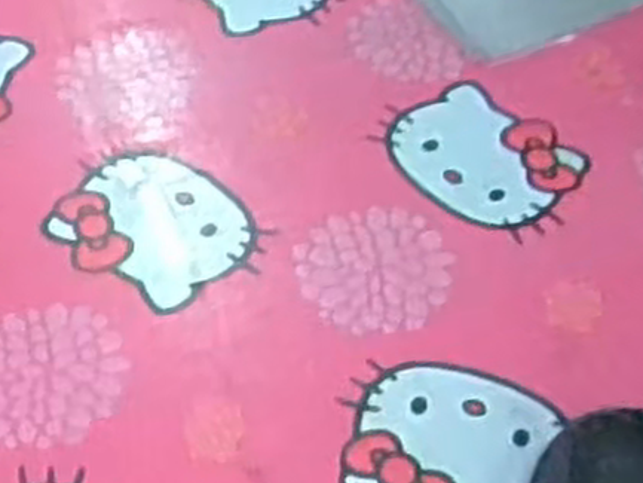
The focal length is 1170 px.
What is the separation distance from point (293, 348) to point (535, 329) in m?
0.10

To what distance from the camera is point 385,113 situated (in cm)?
55.7

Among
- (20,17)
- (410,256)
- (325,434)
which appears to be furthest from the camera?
(20,17)

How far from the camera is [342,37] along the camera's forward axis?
0.58 meters

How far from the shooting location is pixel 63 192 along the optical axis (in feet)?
1.69

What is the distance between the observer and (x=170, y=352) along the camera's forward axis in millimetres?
476

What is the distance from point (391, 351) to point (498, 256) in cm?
6.8

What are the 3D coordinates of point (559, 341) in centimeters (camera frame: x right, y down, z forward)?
(9.8, 4.1, 50.3)

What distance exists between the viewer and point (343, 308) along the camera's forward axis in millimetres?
495

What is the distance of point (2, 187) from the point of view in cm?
51.3

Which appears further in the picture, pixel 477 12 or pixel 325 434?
pixel 477 12

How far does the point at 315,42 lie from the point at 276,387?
0.624 feet

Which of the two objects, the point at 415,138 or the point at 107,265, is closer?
the point at 107,265

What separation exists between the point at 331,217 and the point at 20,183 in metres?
0.14

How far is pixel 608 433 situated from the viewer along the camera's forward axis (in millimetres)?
448

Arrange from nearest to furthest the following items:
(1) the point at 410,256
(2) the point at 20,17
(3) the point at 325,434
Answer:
(3) the point at 325,434
(1) the point at 410,256
(2) the point at 20,17

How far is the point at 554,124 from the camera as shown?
1.842 feet

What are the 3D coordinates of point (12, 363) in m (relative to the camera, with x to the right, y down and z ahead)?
(-0.125, 0.050, 0.466)

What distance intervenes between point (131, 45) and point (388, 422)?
0.749ft

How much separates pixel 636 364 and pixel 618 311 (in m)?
0.02

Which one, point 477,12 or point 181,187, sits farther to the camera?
point 477,12

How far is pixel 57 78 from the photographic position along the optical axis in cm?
55.1

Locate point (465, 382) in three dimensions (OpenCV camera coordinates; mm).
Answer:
(57, 56, 480)
